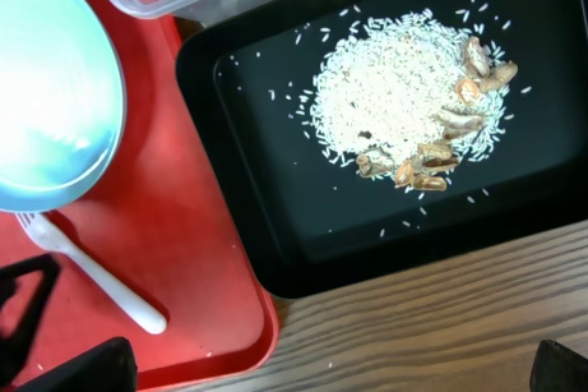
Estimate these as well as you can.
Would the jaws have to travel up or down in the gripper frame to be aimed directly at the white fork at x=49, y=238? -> down
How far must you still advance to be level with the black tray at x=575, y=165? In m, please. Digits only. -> 0.202
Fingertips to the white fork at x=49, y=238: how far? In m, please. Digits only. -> 0.331
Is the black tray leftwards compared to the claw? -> Nope
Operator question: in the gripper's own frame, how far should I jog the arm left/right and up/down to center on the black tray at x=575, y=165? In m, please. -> 0.168 right and 0.021 down
